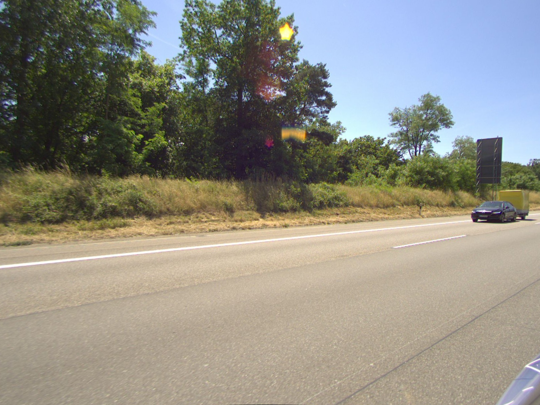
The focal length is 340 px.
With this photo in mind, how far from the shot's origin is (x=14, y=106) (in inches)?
699

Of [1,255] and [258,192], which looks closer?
[1,255]

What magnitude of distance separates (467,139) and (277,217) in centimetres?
5284

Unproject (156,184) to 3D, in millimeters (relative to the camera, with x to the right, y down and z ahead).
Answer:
(-5737, -864, 16867)

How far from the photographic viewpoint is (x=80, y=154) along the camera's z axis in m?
24.0

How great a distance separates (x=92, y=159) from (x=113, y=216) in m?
8.05

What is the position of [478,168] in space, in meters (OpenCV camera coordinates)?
(28.89, -4.55, 46.59)

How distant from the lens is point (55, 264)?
7293 mm

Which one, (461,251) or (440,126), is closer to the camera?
(461,251)

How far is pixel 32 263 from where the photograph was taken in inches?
295

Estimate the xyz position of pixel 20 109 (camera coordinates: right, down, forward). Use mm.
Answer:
(-14753, -5295, 19623)

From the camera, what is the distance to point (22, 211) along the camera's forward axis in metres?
12.2

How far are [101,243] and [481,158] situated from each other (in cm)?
5010

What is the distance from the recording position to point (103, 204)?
555 inches

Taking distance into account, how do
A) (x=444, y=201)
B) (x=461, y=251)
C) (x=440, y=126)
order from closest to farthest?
(x=461, y=251), (x=444, y=201), (x=440, y=126)

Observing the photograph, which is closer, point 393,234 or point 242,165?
point 393,234

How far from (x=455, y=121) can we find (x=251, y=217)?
1833 inches

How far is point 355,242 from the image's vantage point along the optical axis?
11.0m

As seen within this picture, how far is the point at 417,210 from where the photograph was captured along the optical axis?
28.6 meters

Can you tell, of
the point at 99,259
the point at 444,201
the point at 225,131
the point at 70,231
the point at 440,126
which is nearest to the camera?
the point at 99,259

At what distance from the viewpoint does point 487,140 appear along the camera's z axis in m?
45.8

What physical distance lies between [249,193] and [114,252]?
11418 mm

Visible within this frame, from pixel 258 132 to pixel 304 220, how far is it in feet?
26.7
